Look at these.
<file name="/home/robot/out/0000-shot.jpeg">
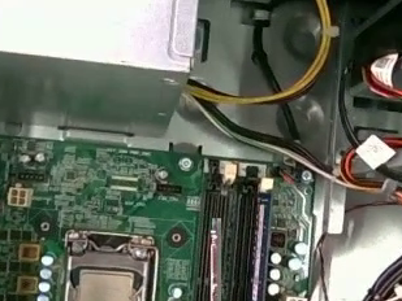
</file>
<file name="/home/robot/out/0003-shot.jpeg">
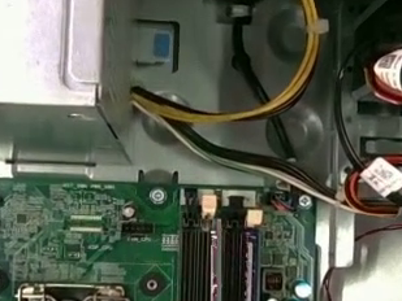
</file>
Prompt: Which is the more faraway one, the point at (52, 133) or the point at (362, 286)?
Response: point at (362, 286)

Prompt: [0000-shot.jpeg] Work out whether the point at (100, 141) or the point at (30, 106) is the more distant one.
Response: point at (100, 141)

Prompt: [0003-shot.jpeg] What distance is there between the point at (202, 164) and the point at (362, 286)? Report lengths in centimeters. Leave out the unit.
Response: 11

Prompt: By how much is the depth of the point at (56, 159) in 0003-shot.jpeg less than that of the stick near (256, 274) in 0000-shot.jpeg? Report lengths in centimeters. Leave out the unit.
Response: 5

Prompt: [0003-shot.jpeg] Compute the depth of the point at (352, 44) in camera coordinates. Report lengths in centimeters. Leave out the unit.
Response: 27

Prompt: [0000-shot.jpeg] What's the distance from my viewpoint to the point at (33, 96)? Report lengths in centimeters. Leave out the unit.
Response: 22

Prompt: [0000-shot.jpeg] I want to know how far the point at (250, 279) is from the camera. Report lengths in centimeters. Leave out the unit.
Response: 29

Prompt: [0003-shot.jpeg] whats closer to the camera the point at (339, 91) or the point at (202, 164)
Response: point at (339, 91)

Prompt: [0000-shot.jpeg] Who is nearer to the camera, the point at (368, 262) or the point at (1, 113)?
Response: point at (1, 113)

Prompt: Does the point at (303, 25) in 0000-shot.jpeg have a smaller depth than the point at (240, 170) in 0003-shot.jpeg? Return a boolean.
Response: false

